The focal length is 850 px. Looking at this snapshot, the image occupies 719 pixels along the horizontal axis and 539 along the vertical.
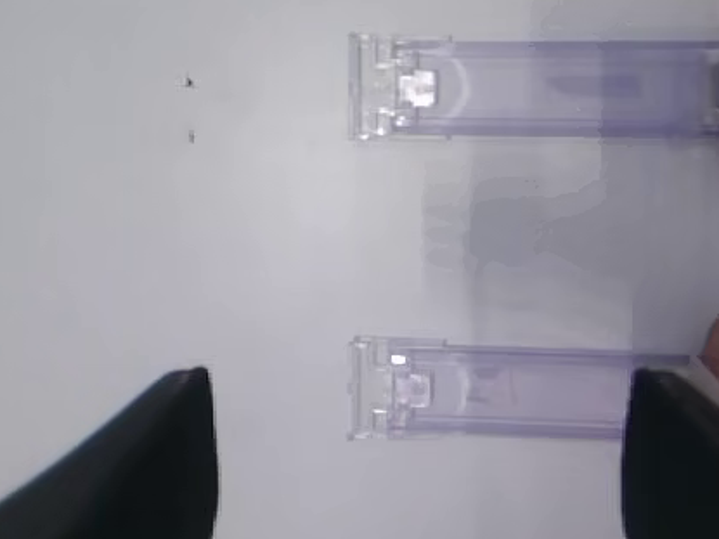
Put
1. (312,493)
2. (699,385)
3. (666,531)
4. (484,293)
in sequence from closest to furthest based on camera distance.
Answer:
(666,531)
(699,385)
(484,293)
(312,493)

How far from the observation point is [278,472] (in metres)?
0.34

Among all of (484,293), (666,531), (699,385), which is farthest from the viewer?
(484,293)

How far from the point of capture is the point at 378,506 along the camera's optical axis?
0.34 meters

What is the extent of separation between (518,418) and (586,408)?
2.6 centimetres

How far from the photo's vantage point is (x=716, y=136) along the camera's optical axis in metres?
0.30

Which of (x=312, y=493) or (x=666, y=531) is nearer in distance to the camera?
(x=666, y=531)

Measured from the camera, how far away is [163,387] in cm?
11.3

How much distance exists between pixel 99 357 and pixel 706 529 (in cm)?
29.1

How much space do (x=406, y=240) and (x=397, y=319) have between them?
31 millimetres

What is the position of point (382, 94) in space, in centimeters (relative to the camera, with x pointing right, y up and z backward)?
(0.8, 6.5, -31.0)

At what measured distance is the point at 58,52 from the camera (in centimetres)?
32.5

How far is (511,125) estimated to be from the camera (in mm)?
305

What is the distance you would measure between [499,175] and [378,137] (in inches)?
1.86

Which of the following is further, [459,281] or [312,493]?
[312,493]

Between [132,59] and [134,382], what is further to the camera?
[134,382]

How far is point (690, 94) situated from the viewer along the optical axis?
29.4 centimetres

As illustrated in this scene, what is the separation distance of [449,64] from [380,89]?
0.03 metres

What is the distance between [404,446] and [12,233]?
6.81 inches

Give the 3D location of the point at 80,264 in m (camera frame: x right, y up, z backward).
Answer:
(-0.108, 0.002, -0.339)

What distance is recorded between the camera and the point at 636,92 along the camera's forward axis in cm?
29.7

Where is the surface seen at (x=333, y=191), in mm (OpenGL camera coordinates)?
(-10, 29, -319)

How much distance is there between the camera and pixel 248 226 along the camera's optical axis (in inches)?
12.85
